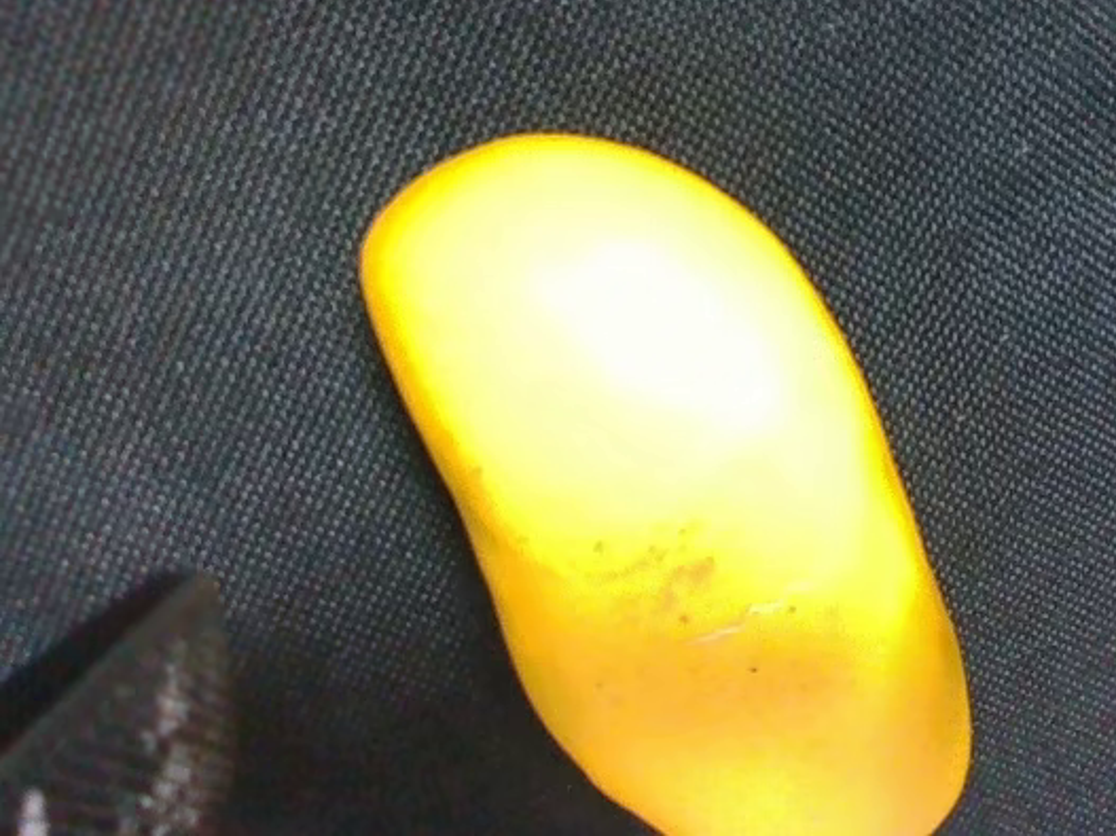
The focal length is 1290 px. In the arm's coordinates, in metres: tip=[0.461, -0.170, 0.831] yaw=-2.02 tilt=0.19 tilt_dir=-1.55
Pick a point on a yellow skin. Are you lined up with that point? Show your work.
Yellow skin: pixel (627, 379)
Where the gripper would land: (641, 483)
Gap right in the image ≈ -0.002 m
Gap up in the image ≈ 0.013 m
Image right, in the arm's axes = (cos(yaw), sin(yaw)) = (cos(-2.02), sin(-2.02)) = (-0.434, -0.901)
Image up, in the arm's axes = (-sin(yaw), cos(yaw)) = (0.901, -0.434)
Move = gap right × image right + gap up × image up = -0.002 × (-0.434, -0.901) + 0.013 × (0.901, -0.434) = (0.013, -0.004) m
Target = tip + move = (0.461, -0.170) + (0.013, -0.004) = (0.474, -0.174) m
Distance to move = √(0.013² + (-0.004)²) = 0.014 m
Lined up (within 0.02 m)? 0.014 < 0.02, so yes
